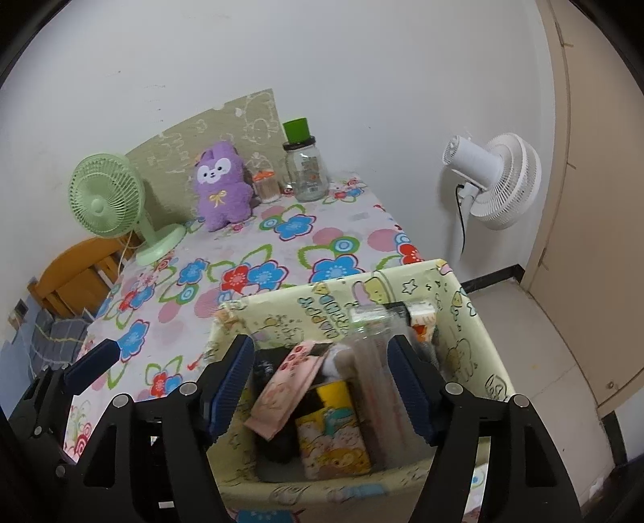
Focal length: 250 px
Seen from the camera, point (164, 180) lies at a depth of 0.574 m.
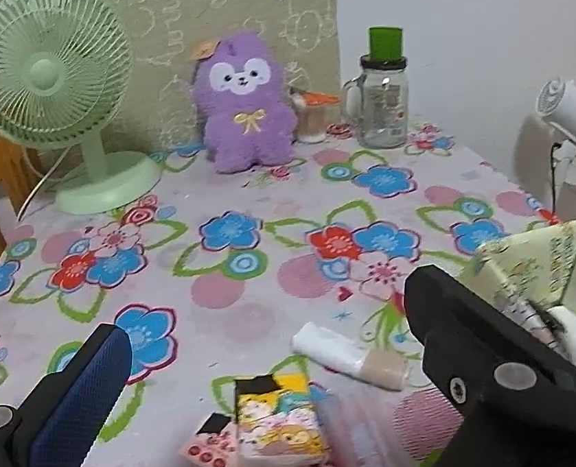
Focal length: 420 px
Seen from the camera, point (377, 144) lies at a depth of 0.644 m.
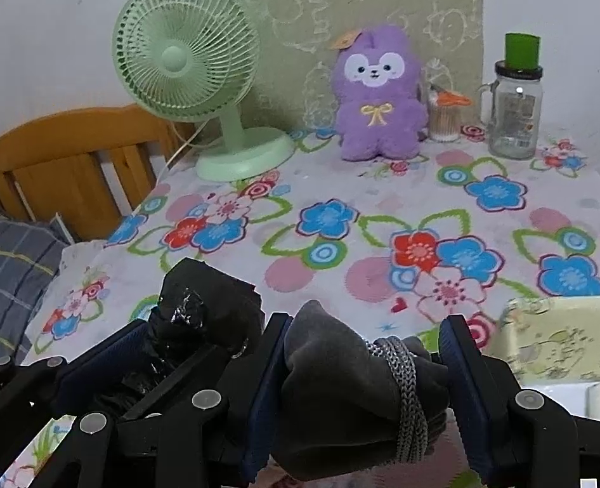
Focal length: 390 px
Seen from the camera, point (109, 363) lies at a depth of 0.131 m.
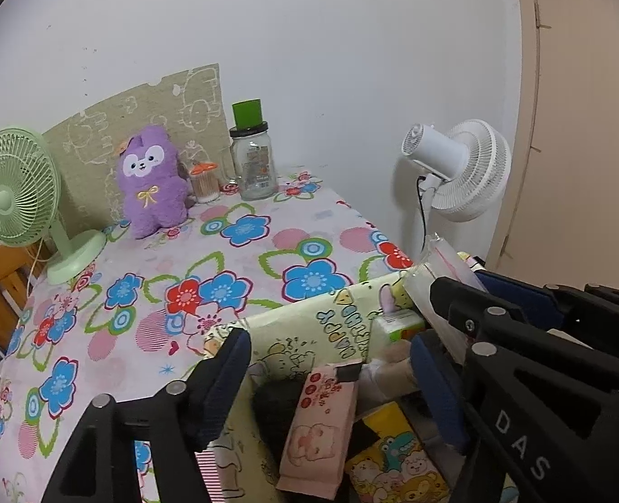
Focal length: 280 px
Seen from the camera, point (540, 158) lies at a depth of 0.741 m.
